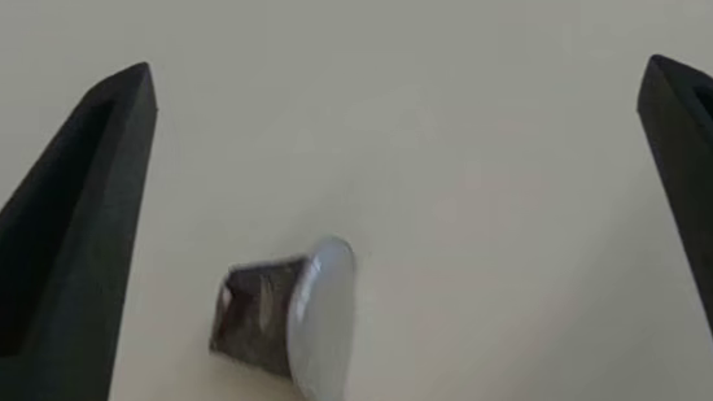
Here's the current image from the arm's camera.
### what is distance of the spot at (511, 181) to the camera
No need to be exact.
21 centimeters

### Next, the distance between the spot at (613, 82) and the spot at (266, 171). No need to be exact.
9 centimeters

### If you measured straight from the spot at (376, 134) to the spot at (147, 208) with a ruler, what would you get? No need to be exact.
6 centimeters

### What's the distance to the spot at (147, 208) from the camera position? No need to be exact.
22 centimeters

